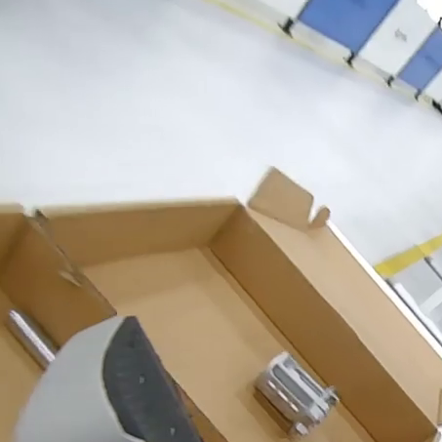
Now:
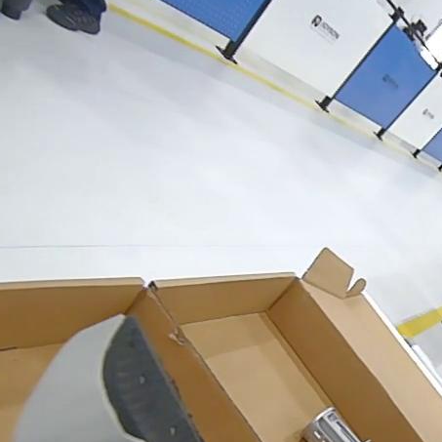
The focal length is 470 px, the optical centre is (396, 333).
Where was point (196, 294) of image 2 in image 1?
[108, 224]
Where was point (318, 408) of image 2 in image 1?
[273, 353]
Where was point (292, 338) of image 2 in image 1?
[242, 275]
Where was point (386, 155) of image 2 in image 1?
[359, 83]
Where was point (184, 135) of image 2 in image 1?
[131, 65]
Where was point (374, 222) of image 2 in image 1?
[347, 157]
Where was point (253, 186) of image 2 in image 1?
[212, 121]
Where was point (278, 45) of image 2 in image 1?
out of view
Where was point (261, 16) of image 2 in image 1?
out of view
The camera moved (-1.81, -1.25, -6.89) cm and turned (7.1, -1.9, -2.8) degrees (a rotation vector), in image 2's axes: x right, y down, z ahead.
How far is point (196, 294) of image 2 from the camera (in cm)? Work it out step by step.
Match in image 1: (108, 224)
Lens distortion: too large to triangulate
Depth by eye ≈ 43.2 cm
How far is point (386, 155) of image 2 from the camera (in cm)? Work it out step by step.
Match in image 1: (359, 83)
Lens distortion: small
Corrected for the turn = (359, 83) rotated by (-7.1, 1.9, 2.8) degrees = (386, 153)
Parallax in y = 153 - 155 = -2 px, too small to triangulate
Depth by eye ≈ 513.2 cm
